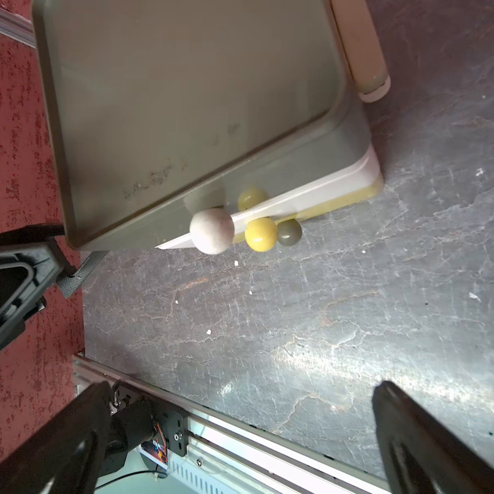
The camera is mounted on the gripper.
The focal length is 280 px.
Would the white knob at (213, 223) be described as being to the right of the gripper?
no
Please indicate whether the gripper jaws are to the right or left of the yellow knob at (262, 229) in the image.
left
